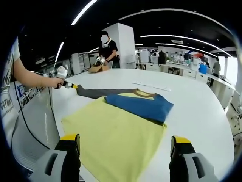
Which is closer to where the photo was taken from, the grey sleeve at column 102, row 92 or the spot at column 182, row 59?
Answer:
The grey sleeve at column 102, row 92.
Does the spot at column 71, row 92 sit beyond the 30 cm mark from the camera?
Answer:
Yep.
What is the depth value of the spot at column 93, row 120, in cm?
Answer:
27.1 cm.
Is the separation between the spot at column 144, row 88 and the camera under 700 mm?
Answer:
Yep.
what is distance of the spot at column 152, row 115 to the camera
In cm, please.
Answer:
26.5 cm.
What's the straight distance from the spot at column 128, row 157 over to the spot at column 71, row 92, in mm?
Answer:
661 mm.
